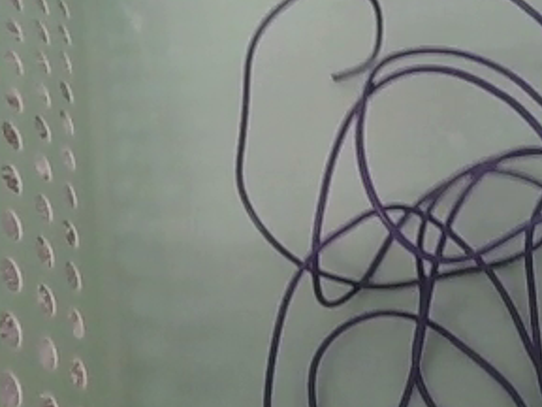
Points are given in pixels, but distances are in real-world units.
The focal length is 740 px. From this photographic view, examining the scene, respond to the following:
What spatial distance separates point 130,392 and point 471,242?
0.105m

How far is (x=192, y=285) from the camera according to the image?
0.221 meters

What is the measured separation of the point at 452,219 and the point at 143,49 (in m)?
0.139

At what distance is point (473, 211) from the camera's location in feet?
0.689

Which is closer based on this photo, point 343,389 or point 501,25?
point 343,389

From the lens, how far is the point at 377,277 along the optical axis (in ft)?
0.678

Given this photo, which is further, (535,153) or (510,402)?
(535,153)

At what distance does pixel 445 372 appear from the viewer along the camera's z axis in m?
0.188

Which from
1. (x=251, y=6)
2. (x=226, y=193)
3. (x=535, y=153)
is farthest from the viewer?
(x=251, y=6)

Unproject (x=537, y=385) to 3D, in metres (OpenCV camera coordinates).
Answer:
(0.066, 0.045, 0.180)

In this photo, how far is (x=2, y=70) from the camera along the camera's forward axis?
0.684 feet

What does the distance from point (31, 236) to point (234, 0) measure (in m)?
0.134

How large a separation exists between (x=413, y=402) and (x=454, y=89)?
10.2 centimetres

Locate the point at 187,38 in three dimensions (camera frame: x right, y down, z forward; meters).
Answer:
(-0.032, -0.062, 0.279)

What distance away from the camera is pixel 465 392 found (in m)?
0.184

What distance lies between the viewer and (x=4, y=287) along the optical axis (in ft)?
0.571

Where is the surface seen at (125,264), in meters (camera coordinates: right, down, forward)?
(-0.045, 0.019, 0.231)

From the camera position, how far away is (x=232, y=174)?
239mm

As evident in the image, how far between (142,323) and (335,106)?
0.093m

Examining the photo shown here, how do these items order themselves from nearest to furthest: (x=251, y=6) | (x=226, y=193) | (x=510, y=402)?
(x=510, y=402) → (x=226, y=193) → (x=251, y=6)

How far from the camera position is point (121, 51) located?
284 mm

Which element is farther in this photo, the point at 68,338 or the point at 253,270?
the point at 253,270

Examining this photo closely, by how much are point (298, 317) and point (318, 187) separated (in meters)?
0.043
